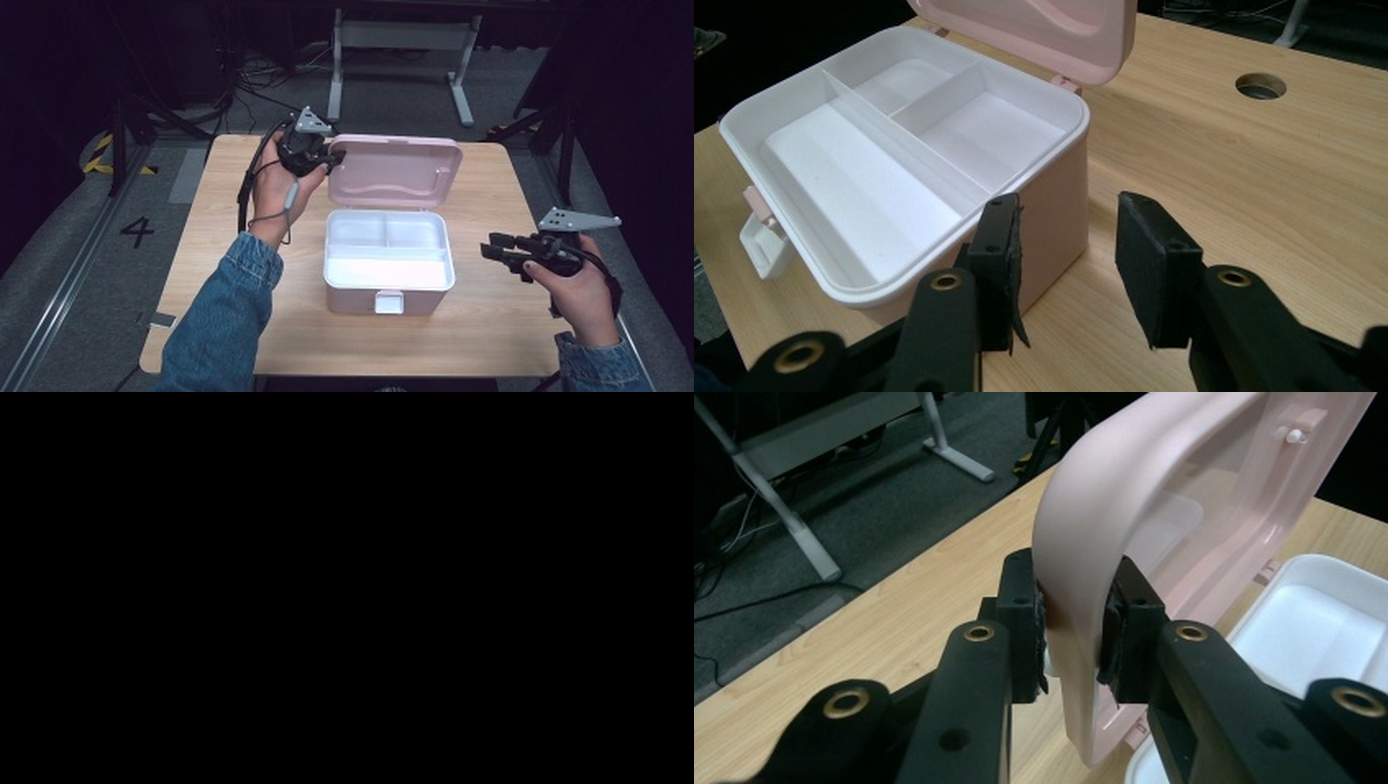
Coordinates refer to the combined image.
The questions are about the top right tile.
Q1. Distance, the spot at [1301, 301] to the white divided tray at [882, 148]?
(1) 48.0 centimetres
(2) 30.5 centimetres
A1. 2

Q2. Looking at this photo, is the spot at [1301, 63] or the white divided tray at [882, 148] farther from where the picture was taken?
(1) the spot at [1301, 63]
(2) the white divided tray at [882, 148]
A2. 1

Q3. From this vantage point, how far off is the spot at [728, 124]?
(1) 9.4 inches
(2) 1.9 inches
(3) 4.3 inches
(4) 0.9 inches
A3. 1

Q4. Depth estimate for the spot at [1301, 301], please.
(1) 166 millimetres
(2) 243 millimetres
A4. 2

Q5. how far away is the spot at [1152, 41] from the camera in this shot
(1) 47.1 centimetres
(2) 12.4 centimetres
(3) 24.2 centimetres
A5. 1

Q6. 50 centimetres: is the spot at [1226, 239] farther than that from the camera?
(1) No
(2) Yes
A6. 1

